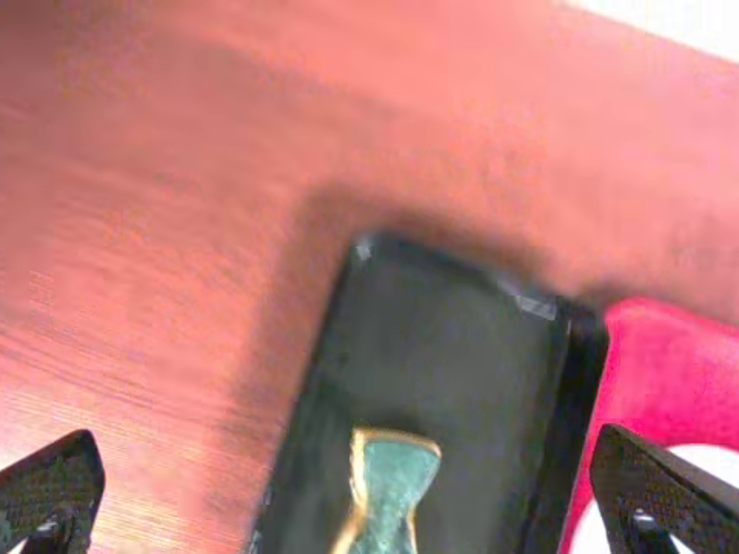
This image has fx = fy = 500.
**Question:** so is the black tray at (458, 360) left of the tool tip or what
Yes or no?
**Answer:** no

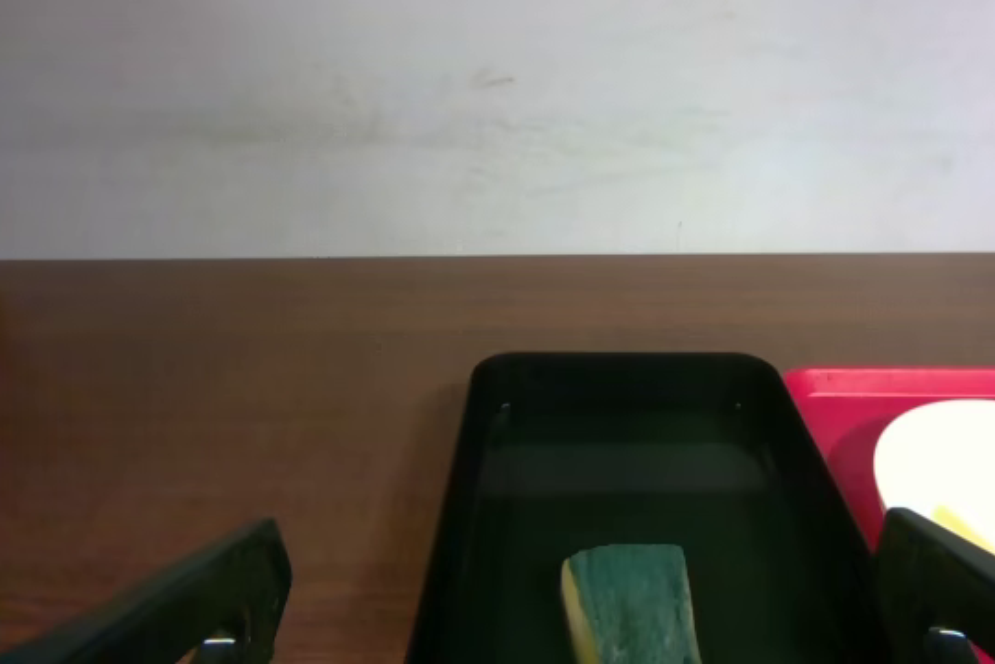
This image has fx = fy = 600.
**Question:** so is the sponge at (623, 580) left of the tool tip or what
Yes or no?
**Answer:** no

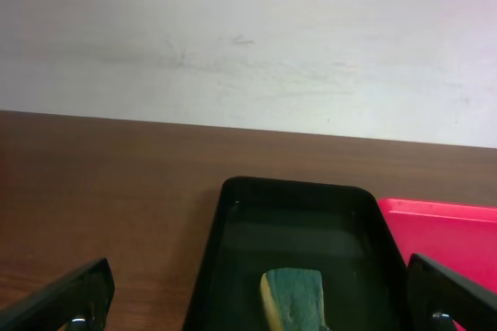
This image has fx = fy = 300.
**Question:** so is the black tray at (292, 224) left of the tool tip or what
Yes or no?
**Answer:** no

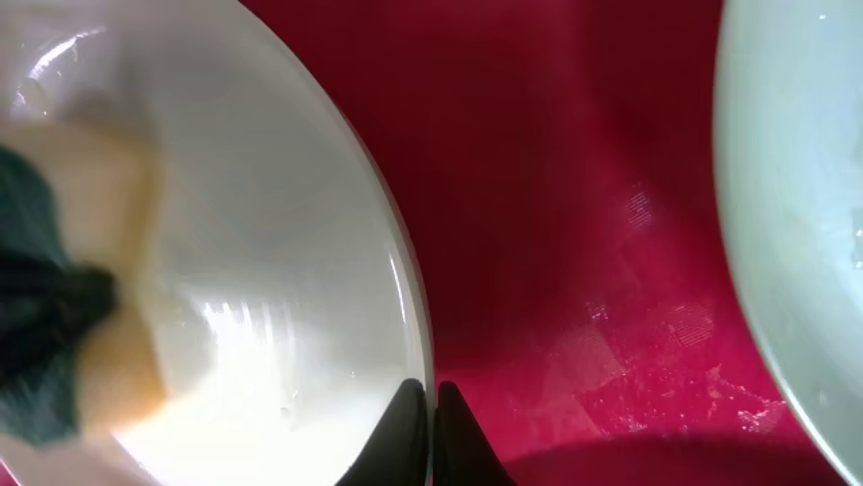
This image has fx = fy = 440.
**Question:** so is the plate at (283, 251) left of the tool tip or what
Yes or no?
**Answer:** yes

